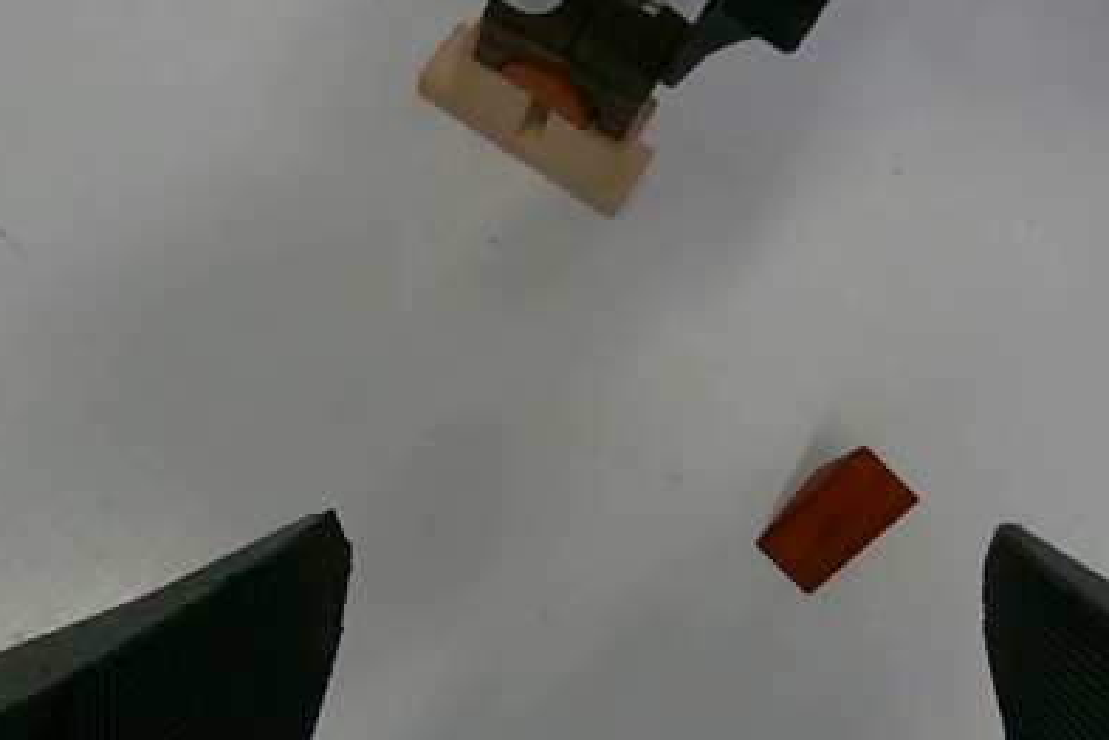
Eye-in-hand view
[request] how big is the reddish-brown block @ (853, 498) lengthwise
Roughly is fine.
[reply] About 6 cm, I think.
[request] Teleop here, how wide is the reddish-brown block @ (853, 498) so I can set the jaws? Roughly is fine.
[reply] Something like 3 cm.
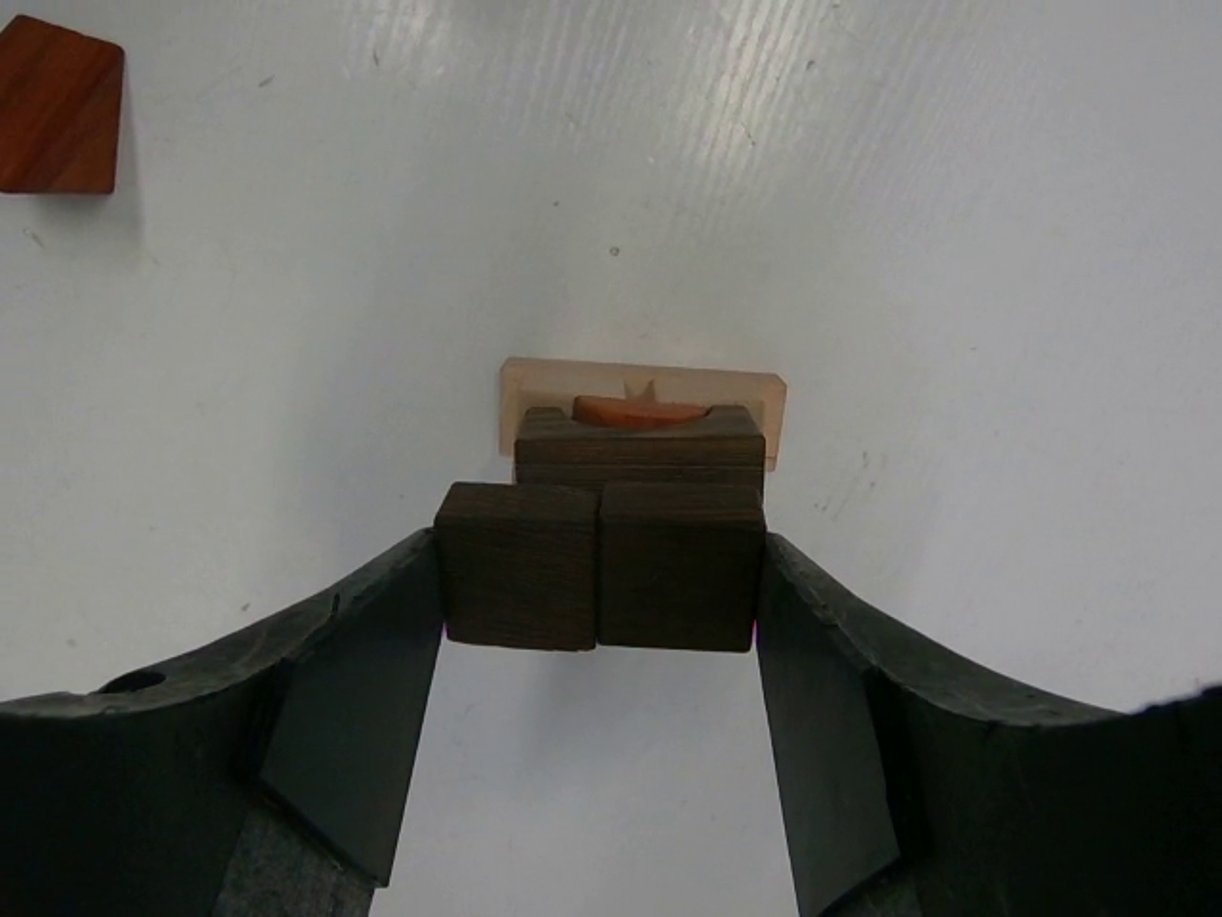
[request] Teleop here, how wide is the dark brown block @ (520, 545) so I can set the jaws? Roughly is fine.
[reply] Something like 3 cm.
